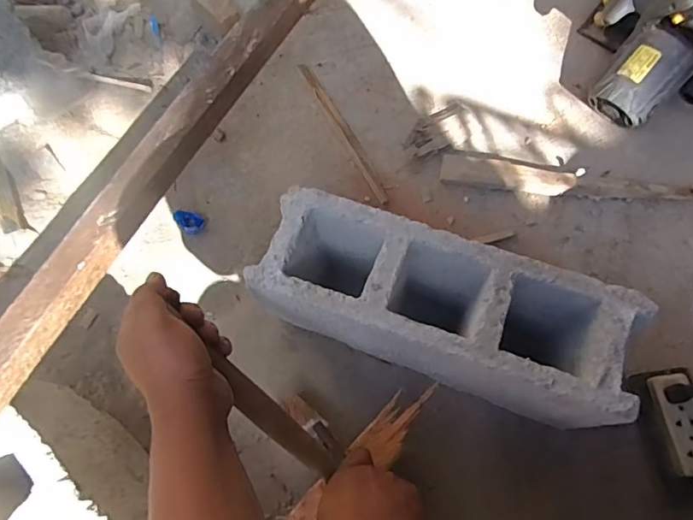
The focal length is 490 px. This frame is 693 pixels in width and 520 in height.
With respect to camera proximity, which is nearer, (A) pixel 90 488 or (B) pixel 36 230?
(A) pixel 90 488

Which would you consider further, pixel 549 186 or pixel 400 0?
pixel 400 0

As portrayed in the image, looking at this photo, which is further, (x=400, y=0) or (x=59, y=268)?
(x=400, y=0)

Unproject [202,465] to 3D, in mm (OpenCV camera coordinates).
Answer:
(-98, 141, 343)

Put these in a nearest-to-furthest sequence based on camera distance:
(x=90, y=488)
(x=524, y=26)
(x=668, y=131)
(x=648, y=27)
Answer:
(x=90, y=488)
(x=648, y=27)
(x=668, y=131)
(x=524, y=26)

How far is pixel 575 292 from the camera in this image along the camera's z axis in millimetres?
470

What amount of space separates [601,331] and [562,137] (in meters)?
0.397

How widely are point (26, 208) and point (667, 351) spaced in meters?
0.887

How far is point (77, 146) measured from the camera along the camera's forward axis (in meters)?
0.743

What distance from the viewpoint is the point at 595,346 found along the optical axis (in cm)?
46.0

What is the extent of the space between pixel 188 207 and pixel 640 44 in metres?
0.691

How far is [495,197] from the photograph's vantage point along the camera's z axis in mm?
718

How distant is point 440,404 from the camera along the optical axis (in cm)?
61.7

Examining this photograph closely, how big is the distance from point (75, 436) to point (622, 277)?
2.262 feet

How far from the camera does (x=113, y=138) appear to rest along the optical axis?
2.496ft

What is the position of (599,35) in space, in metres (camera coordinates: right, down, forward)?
(0.411, -0.364, 0.788)

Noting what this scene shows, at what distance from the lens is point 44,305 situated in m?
0.479

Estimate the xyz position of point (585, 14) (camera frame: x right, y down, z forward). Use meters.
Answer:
(0.406, -0.415, 0.824)

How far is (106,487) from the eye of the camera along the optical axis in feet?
1.530

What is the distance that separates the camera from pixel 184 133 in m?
0.565

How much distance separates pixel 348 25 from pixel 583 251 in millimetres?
539

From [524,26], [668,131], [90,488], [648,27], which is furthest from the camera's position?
[524,26]

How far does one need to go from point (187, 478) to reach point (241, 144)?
0.558 m
